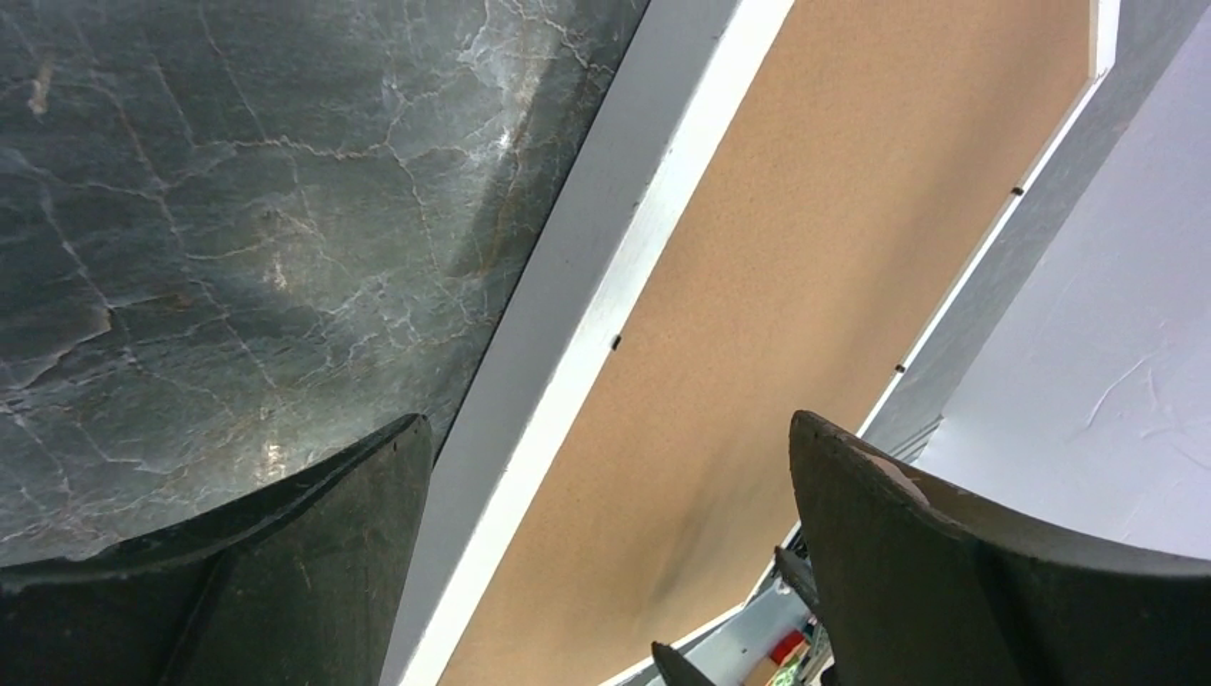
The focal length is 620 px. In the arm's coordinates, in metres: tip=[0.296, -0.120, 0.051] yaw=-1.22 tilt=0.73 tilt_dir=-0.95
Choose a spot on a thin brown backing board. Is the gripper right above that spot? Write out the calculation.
Thin brown backing board: at (910, 99)
Spot straight below the gripper: (547, 371)
Offset right in the picture ~ 0.169 m
Offset up in the picture ~ 0.032 m
Picture right, in the arm's axes = (cos(yaw), sin(yaw)) = (cos(-1.22), sin(-1.22)) = (0.344, -0.939)
Picture up, in the arm's axes = (-sin(yaw), cos(yaw)) = (0.939, 0.344)
Move = offset right * picture right + offset up * picture up = 0.169 * (0.344, -0.939) + 0.032 * (0.939, 0.344) = (0.088, -0.148) m
New position = tip + move = (0.296, -0.120) + (0.088, -0.148) = (0.384, -0.268) m
Distance to move = sqrt(0.088**2 + (-0.148)**2) = 0.172 m
Lined up (within 0.02 m)? 0.172 >= 0.02, so no
